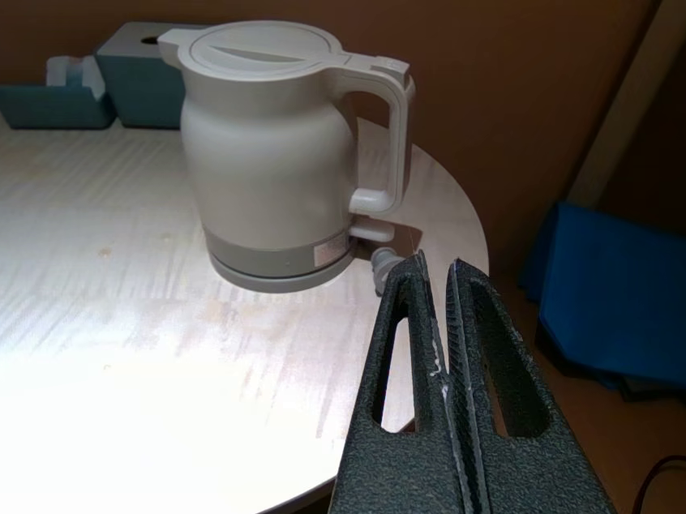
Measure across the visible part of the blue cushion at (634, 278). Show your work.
Actual size: about 22.5 cm
Opposite edges: (607, 371), (649, 228)
Size in pixels = sqrt((649 - 607)^2 + (371 - 228)^2) = 149 px
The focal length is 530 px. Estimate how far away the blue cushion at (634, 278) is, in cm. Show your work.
Depth = focal length * actual size / size in pixels = 530 * 22.5 / 149 = 80.0 cm
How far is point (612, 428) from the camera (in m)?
0.703
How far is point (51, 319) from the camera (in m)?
0.423
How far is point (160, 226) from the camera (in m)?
0.501
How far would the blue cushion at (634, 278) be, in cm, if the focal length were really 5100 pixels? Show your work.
Depth = focal length * actual size / size in pixels = 5100 * 22.5 / 149 = 770.1 cm
